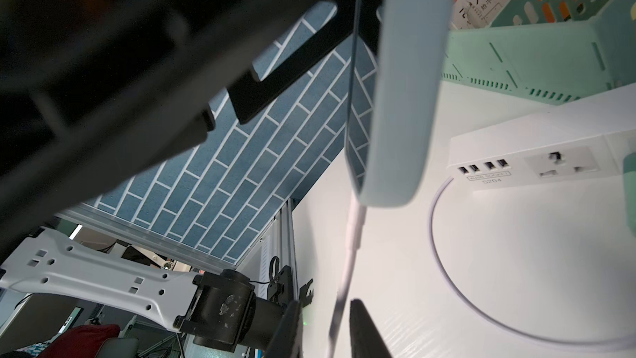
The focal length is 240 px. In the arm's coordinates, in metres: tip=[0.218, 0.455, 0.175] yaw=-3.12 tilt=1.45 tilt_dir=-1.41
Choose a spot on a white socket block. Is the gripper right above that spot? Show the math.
White socket block: at (508, 150)
Spot straight below the gripper: below the picture
Error right in the picture ~ 0.097 m
Error up in the picture ~ 0.113 m
Picture right, in the arm's axes = (cos(yaw), sin(yaw)) = (cos(-3.12), sin(-3.12)) = (-1.000, -0.022)
Picture up, in the arm's axes = (-sin(yaw), cos(yaw)) = (0.022, -1.000)
Move = error right * picture right + error up * picture up = 0.097 * (-1.000, -0.022) + 0.113 * (0.022, -1.000) = (-0.095, -0.115) m
New position = tip + move = (0.218, 0.455) + (-0.095, -0.115) = (0.123, 0.340) m
Distance to move = sqrt((-0.095)**2 + (-0.115)**2) = 0.149 m
Lined up (within 0.02 m)? 0.149 >= 0.02, so no
